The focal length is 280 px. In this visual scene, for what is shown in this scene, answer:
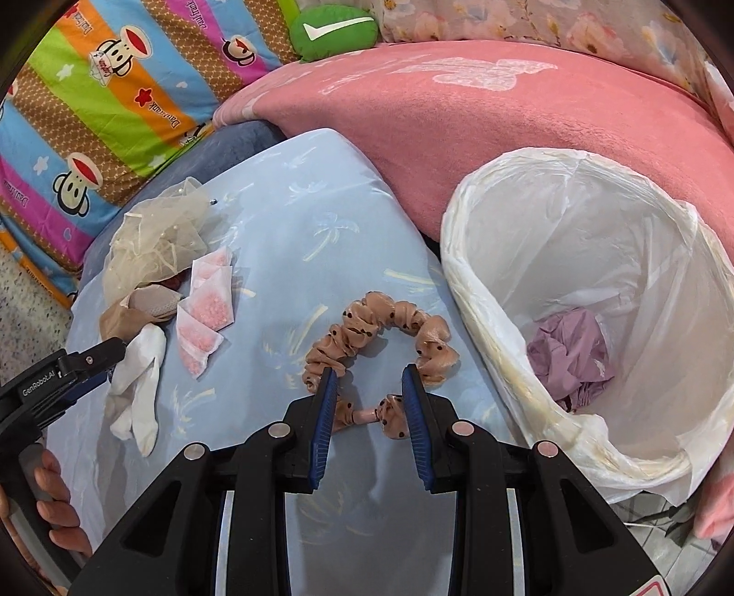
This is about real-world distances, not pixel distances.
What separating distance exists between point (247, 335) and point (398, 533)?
147 mm

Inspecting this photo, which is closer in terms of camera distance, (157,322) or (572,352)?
(157,322)

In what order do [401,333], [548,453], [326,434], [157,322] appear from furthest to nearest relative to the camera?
[157,322] > [401,333] > [326,434] > [548,453]

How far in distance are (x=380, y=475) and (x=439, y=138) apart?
337 mm

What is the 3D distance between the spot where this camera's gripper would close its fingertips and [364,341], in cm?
2.2

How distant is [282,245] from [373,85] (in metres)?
0.292

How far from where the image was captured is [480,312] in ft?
0.392

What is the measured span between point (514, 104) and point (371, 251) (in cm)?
22.1

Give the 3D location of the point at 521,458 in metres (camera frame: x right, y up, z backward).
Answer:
(0.046, -0.046, -0.069)

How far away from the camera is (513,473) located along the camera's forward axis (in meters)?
0.063

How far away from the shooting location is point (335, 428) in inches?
4.88

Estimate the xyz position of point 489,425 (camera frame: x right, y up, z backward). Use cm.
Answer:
(5.2, -5.1, -10.7)

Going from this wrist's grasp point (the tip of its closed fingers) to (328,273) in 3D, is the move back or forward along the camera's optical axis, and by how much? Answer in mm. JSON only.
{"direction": "forward", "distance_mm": 56}

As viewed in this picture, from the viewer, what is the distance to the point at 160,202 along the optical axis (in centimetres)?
19.9

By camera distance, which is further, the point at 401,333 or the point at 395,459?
the point at 401,333

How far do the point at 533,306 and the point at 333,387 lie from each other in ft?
0.974

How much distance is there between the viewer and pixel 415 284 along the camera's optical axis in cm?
16.0

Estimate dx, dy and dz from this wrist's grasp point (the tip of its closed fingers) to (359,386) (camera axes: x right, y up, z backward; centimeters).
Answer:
(-0.6, -0.2, -0.7)

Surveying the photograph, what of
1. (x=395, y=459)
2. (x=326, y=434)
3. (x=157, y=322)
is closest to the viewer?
(x=326, y=434)

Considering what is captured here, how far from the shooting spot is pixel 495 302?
0.397 ft

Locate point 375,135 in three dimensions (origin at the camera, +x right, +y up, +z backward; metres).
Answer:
(0.009, 0.251, -0.356)

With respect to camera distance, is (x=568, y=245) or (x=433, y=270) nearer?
(x=433, y=270)

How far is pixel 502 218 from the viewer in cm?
20.6

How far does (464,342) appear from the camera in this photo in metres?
0.132

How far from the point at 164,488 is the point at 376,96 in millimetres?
424

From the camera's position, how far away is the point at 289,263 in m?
0.202

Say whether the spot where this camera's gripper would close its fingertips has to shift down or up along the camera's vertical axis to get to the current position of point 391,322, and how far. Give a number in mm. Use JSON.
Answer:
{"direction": "up", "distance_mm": 29}
